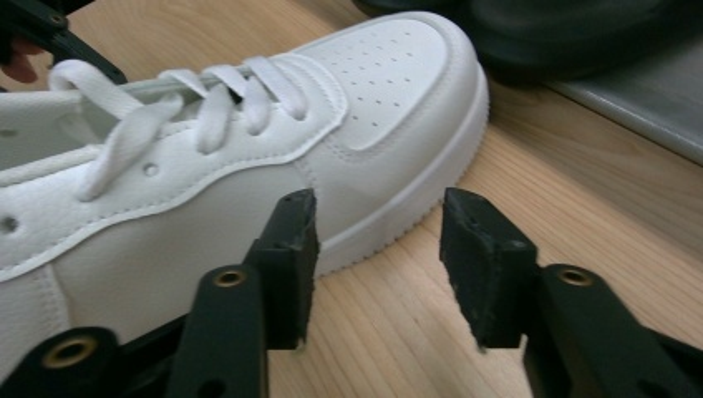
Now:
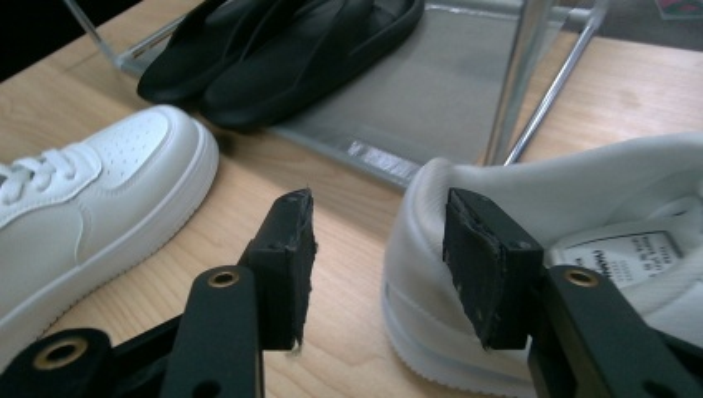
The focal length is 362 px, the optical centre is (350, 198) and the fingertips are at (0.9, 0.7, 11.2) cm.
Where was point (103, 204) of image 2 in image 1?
[340, 175]
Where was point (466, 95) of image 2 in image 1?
out of view
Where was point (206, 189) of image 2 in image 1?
[463, 170]
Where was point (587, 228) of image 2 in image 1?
out of view
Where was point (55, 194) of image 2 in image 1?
[275, 146]
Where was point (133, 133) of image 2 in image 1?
[385, 52]
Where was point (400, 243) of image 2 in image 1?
out of view
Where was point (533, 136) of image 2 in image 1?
out of view
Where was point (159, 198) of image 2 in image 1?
[413, 175]
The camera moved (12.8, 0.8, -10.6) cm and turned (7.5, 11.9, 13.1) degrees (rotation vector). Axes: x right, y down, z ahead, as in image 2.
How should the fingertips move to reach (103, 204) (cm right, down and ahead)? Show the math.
Same point in image 1: (340, 175)
Lens distortion: small
Corrected for the turn = (340, 175) rotated by (-7.5, -11.9, -13.1) degrees = (264, 234)
Shift in x = 264 − 103 = 161 px
Pixels from centre = 264 − 350 = -86 px
Depth = (focal length × move right − pixels from centre × move ahead) ÷ shift = (362 × 12.8 − (-86) × (-10.6)) ÷ 161 = (4633.6 − 911.6) ÷ 161 = 3722 ÷ 161 = 23.1 cm
Right of the camera = (x − centre x) × depth ÷ focal length = (103 − 350) × 23.1 ÷ 362 = -15.8 cm
Down from the camera = (y − centre y) × depth ÷ focal length = (204 − 198) × 23.1 ÷ 362 = 0.4 cm
Offset = (right, down, depth) − fingertips = (-15.8, 0.4, 23.1) − (0.9, 0.7, 11.2) = (-16.7, -0.3, 11.9) cm
Between the fingers? no
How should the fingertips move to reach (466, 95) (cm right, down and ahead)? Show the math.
Same point in image 1: out of view, so can't triangulate
Depth ≈ 30.7 cm
Right of the camera = (x − centre x) × depth ÷ focal length = (466 − 350) × 30.7 ÷ 362 = 9.8 cm
Down from the camera = (y − centre y) × depth ÷ focal length = (95 − 198) × 30.7 ÷ 362 = -8.7 cm
Offset = (right, down, depth) − fingertips = (9.8, -8.7, 30.7) − (0.9, 0.7, 11.2) = (8.9, -9.4, 19.5) cm
Between the fingers? no
